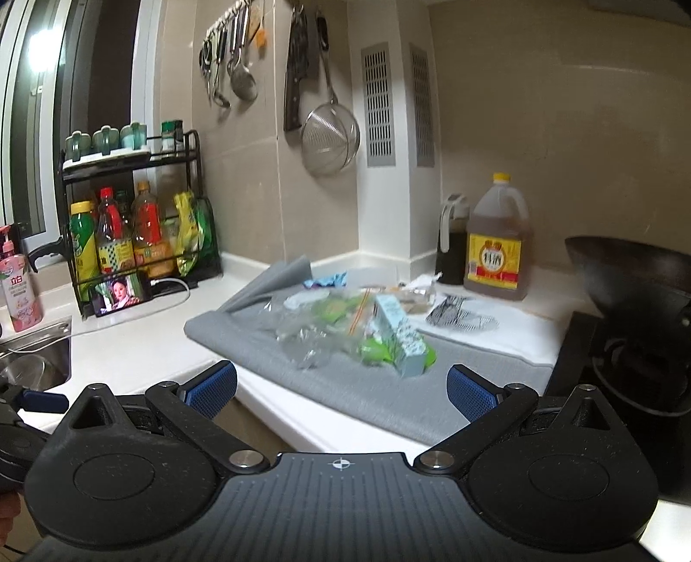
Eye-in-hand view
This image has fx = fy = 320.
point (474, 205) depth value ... 0.717 m
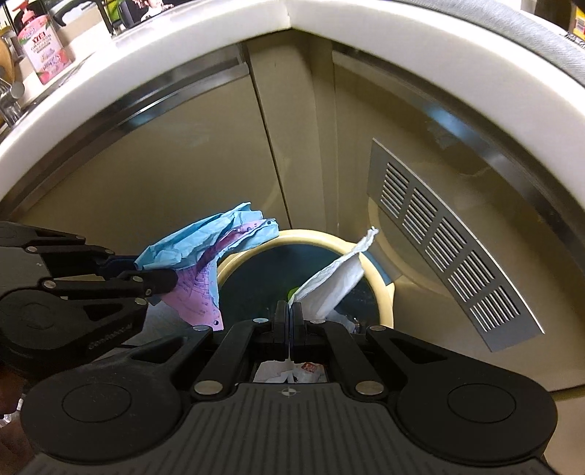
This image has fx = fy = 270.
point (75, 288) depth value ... 0.113 m
